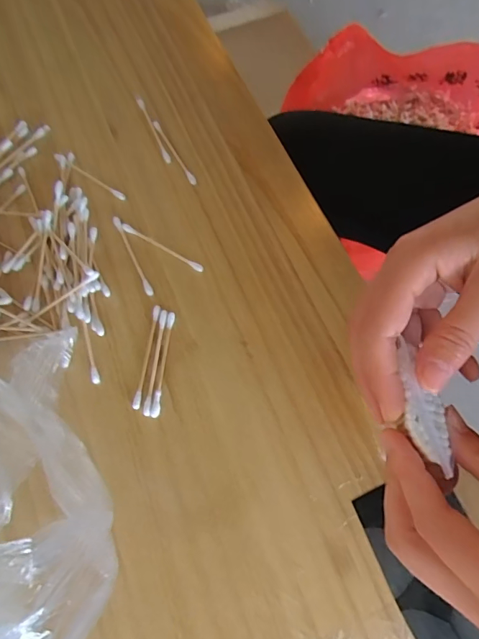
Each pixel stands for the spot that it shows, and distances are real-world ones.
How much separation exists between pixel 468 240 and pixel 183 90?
0.944 ft

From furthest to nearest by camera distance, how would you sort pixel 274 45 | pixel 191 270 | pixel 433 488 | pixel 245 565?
pixel 274 45 → pixel 191 270 → pixel 245 565 → pixel 433 488

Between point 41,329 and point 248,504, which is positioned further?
point 41,329

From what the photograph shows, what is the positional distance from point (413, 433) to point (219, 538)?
0.433 ft

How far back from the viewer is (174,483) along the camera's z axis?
10.18 inches

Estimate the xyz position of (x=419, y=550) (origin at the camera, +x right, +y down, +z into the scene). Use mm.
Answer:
(82, 105, 188)

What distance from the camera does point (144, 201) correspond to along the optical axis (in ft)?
1.083

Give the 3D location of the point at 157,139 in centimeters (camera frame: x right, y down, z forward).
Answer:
(-6.9, -15.1, 34.9)

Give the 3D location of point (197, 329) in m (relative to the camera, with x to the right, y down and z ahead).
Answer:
(-0.030, 0.007, 0.294)

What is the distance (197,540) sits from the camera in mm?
248

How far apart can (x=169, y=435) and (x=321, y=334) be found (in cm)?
12.3

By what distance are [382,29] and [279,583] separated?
140.8 centimetres

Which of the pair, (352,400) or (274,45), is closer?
(352,400)

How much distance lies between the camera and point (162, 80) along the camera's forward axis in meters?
0.371

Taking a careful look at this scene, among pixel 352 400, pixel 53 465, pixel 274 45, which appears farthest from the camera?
pixel 274 45

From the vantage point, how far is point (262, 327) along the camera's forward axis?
294 mm

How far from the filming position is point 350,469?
26.1 cm

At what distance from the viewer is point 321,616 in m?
0.236

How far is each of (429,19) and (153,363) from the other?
140.9 centimetres

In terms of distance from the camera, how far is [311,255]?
0.313 meters

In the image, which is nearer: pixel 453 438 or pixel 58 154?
pixel 453 438

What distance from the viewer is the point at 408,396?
0.205 meters

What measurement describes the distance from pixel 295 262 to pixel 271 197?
0.057 metres
